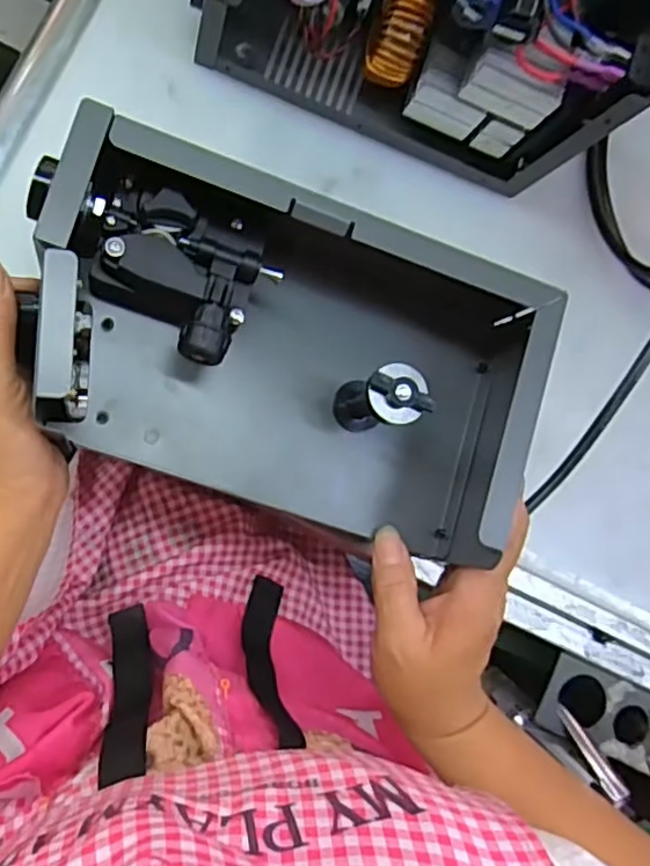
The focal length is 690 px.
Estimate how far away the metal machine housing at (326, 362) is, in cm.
35.5
